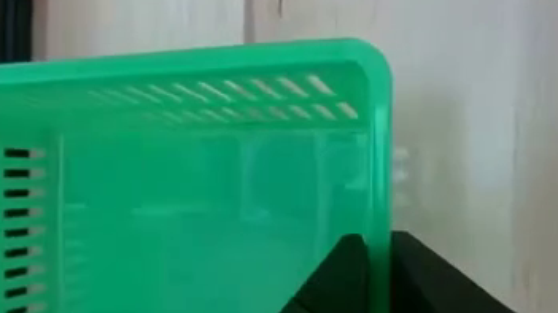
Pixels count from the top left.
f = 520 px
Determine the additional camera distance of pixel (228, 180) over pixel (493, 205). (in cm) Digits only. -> 2.8
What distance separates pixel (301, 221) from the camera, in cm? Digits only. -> 16.2
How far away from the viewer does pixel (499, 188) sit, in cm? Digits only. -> 14.3
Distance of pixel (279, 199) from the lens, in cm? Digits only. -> 16.5
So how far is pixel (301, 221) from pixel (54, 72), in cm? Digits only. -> 8.1
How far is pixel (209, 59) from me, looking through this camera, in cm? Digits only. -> 11.0
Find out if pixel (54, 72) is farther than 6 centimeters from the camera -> yes
